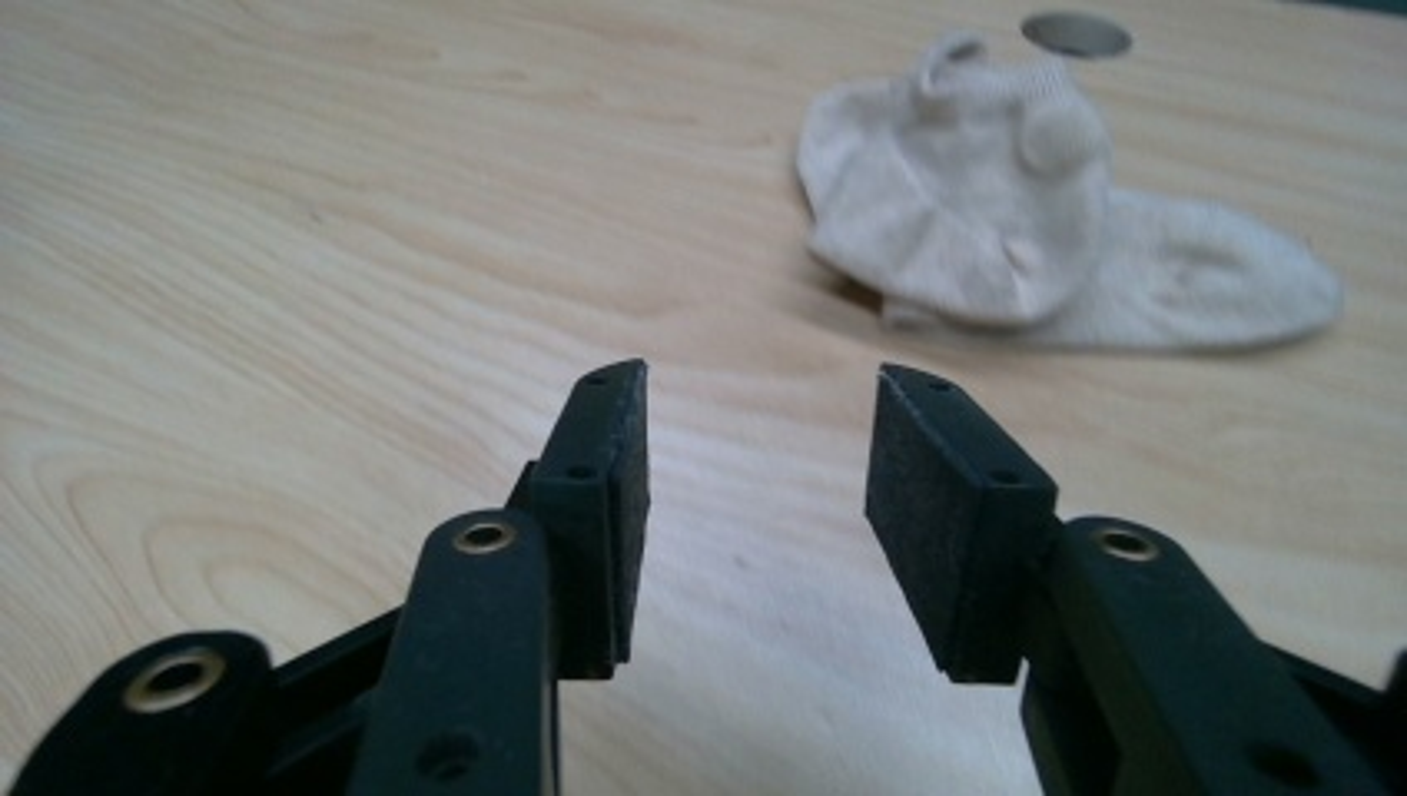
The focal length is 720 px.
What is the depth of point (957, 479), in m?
0.08
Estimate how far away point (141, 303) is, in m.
0.22
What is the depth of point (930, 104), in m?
0.20
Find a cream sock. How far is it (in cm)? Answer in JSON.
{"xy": [973, 220], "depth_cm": 20.3}
